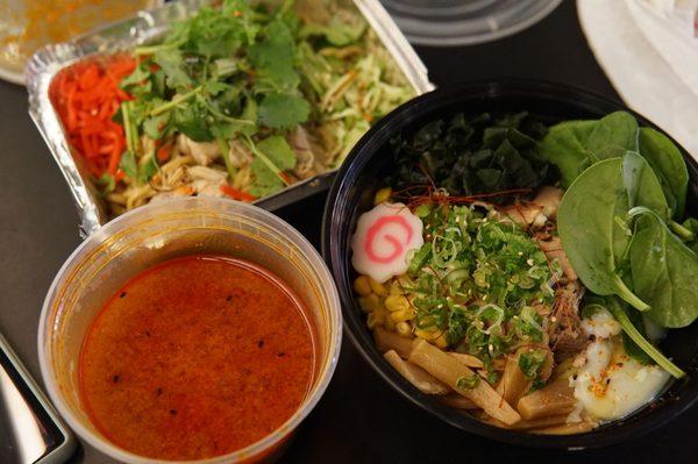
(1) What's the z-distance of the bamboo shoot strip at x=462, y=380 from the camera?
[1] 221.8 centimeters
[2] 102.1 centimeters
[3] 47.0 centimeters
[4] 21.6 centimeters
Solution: 3
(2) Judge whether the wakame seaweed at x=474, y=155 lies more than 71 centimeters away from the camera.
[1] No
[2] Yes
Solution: 1
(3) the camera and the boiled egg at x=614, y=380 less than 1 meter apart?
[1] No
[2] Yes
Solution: 2
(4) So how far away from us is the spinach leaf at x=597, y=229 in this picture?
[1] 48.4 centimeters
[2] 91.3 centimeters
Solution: 1
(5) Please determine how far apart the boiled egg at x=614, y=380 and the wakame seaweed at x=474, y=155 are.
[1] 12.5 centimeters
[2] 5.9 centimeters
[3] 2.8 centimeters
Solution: 1
